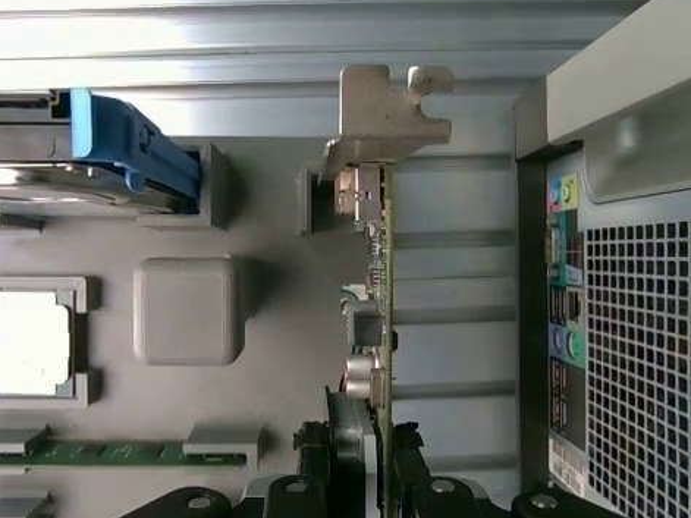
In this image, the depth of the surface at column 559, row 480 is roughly 28 centimeters.
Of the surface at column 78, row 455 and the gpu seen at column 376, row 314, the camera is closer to the gpu seen at column 376, row 314.
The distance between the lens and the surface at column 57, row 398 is 28 centimeters.
